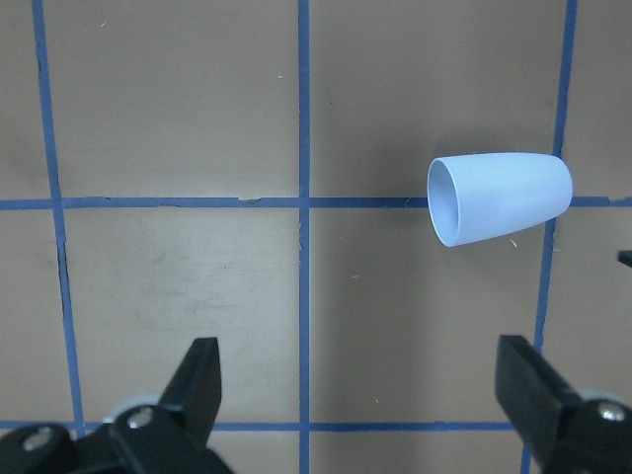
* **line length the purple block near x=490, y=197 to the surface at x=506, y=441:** not in frame
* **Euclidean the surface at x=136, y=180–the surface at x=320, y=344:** 24.4 centimetres
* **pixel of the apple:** not found
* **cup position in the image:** x=499, y=198
